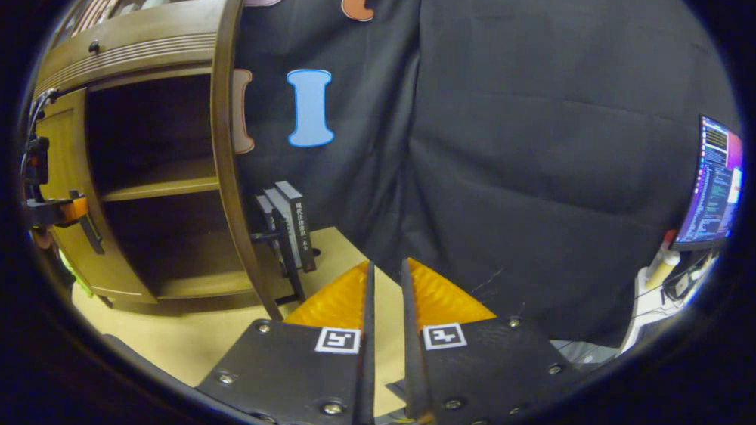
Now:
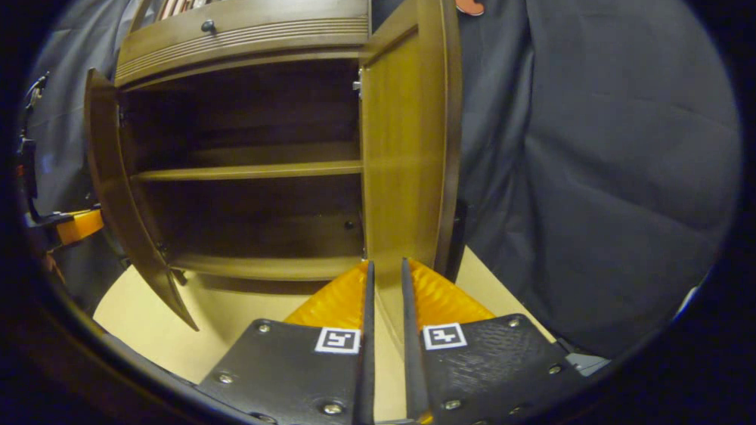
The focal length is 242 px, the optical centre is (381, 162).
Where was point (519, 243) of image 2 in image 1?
[418, 242]
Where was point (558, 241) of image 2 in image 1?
[456, 237]
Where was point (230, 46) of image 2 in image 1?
[107, 66]
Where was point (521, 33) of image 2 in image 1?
[408, 38]
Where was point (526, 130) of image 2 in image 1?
[410, 132]
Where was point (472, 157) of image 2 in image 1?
[355, 163]
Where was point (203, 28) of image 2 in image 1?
[90, 48]
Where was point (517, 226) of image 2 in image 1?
[412, 226]
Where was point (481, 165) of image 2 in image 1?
[365, 170]
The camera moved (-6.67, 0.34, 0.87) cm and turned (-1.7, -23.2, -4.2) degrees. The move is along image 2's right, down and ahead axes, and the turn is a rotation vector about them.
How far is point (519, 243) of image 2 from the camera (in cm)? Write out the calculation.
Same point in image 1: (418, 242)
Lens distortion: too large to triangulate
Depth by eye ≈ 77.9 cm
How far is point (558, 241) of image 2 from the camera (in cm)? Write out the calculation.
Same point in image 1: (456, 237)
Lens distortion: too large to triangulate
Depth by eye ≈ 58.7 cm
